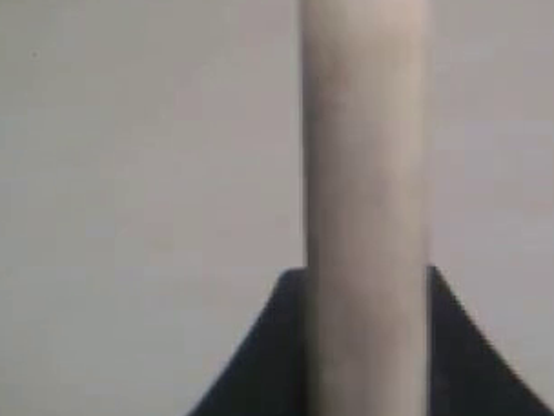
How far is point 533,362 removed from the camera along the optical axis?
0.264 metres

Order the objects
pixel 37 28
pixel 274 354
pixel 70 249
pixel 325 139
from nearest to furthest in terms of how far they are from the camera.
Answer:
pixel 325 139
pixel 274 354
pixel 70 249
pixel 37 28

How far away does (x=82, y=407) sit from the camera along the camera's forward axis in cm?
31.5

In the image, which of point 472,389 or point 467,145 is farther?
point 467,145

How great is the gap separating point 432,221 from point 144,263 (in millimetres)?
111

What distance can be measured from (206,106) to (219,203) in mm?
61

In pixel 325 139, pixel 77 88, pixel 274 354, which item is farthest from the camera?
pixel 77 88

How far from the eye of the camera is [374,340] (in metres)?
0.078

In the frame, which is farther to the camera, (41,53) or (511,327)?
(41,53)

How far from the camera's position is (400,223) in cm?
7.5

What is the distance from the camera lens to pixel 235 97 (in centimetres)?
39.2

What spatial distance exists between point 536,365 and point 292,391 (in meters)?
0.191

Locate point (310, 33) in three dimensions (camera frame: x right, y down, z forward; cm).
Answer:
(0.3, -1.4, 7.1)

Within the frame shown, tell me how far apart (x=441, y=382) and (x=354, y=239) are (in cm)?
2.2

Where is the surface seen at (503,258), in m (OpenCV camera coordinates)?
(0.073, 0.016, 0.290)

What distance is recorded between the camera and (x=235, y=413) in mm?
87

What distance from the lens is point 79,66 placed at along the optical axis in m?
0.453

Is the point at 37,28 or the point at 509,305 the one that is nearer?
the point at 509,305

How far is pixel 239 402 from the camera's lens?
0.291ft

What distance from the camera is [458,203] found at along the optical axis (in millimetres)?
310

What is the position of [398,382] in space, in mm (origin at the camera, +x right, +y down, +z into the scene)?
(11, 15, 80)

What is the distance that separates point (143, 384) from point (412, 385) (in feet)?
0.791
